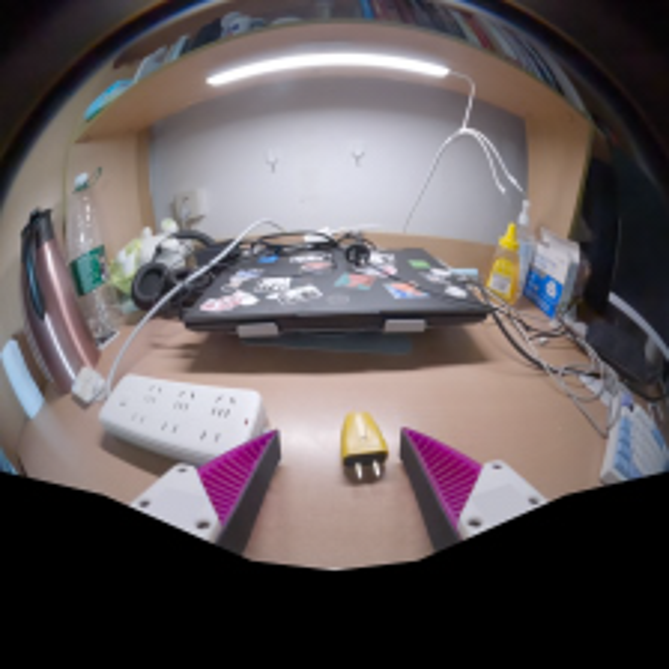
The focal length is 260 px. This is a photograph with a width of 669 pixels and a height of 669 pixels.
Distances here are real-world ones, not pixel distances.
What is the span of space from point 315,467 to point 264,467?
7.2cm

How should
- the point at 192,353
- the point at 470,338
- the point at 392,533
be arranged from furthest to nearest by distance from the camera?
the point at 470,338, the point at 192,353, the point at 392,533

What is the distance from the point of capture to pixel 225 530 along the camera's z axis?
2.50 inches

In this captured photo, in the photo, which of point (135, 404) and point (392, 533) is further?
point (135, 404)

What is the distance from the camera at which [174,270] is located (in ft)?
1.262

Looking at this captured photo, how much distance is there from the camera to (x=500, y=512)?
5.8 cm

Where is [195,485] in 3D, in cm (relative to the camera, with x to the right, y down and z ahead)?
(-5.7, 6.2, 8.1)

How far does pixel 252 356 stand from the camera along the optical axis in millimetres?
298

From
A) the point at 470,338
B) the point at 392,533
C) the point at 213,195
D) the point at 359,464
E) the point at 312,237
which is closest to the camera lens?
the point at 392,533

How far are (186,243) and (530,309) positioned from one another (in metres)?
0.730

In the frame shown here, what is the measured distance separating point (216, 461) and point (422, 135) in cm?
75.0

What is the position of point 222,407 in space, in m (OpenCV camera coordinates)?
(-0.092, 0.060, 0.194)

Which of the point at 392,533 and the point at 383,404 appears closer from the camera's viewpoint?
the point at 392,533

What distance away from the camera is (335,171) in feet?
1.877

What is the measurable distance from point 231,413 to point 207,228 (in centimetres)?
65.6

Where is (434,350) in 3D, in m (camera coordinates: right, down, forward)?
(0.121, 0.021, 0.303)

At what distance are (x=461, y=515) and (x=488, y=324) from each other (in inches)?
14.02

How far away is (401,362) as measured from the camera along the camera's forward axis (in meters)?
0.287

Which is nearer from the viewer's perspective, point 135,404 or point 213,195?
point 135,404

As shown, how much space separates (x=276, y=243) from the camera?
18.62 inches

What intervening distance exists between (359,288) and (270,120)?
0.563m

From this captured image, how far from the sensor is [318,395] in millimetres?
249

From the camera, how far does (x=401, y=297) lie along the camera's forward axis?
0.288m
